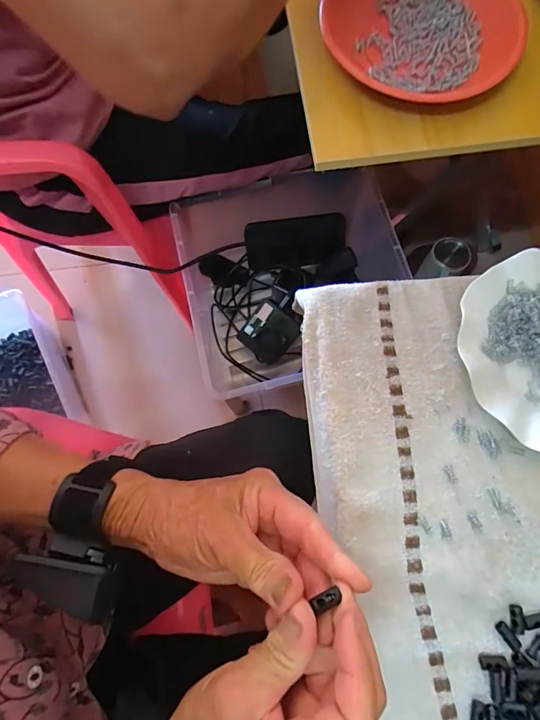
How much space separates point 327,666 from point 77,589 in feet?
0.51

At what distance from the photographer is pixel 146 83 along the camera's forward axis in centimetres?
30.5

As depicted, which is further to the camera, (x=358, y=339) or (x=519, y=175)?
(x=519, y=175)

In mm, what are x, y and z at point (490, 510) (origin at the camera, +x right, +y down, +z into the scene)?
(178, 121, 321)

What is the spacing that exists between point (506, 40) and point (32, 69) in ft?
1.54

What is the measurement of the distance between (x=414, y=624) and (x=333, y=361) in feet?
0.69

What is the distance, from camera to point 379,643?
0.982 ft

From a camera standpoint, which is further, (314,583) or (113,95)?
(113,95)

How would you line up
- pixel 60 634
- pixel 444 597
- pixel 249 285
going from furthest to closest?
pixel 249 285 → pixel 60 634 → pixel 444 597

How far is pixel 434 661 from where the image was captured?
0.965 feet

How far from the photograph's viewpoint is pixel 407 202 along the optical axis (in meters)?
0.72

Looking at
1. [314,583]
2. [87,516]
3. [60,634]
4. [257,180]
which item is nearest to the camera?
[314,583]

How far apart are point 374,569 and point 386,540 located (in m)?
0.02

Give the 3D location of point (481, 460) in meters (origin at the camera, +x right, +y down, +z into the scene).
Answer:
(0.176, 0.084, 0.331)

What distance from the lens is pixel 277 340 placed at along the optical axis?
0.60m

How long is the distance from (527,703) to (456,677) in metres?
0.04

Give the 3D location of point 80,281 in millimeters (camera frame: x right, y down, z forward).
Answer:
(-429, -178, 964)

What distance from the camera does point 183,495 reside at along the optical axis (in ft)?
0.86

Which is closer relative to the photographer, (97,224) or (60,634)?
(60,634)

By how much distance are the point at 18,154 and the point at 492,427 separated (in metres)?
0.53

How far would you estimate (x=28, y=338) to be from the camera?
2.831 ft

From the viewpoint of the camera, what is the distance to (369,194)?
2.078 feet

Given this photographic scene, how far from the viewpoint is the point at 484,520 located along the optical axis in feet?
1.05
